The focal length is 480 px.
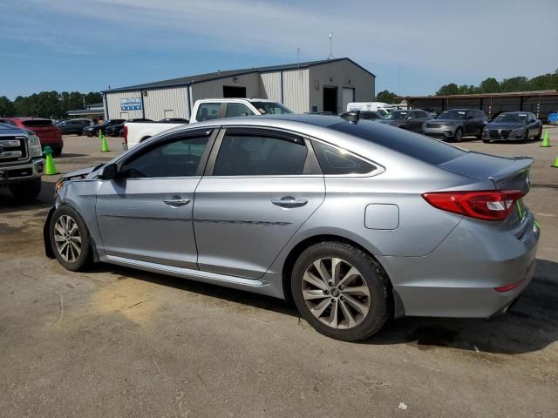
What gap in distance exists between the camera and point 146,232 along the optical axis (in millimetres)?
4238

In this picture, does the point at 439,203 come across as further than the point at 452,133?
No

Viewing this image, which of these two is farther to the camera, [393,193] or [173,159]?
[173,159]

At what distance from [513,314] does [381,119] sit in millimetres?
21806

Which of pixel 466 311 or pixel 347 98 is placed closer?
pixel 466 311

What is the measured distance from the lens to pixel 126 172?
4441 mm

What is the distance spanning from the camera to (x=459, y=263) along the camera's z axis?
9.67ft

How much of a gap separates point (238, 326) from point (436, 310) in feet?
4.88

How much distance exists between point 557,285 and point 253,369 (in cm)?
303

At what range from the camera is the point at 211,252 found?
388cm

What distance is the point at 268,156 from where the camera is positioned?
368 centimetres

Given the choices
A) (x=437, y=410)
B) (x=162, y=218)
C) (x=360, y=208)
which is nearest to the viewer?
(x=437, y=410)

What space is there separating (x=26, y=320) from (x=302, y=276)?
7.59 ft

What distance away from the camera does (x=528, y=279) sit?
324 centimetres

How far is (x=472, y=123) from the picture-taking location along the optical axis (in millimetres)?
22828

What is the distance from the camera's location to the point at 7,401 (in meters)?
2.80

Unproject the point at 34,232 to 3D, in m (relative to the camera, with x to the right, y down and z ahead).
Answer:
(-3.50, 0.33, 6.82)

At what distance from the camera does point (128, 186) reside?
434cm

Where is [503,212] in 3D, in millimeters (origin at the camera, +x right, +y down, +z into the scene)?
(1397, 24, 2965)

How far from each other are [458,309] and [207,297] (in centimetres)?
218

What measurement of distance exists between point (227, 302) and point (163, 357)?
984mm

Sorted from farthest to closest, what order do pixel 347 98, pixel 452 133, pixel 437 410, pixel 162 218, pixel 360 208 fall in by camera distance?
pixel 347 98, pixel 452 133, pixel 162 218, pixel 360 208, pixel 437 410

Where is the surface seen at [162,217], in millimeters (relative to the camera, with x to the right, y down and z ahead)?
(-996, 71, 4078)
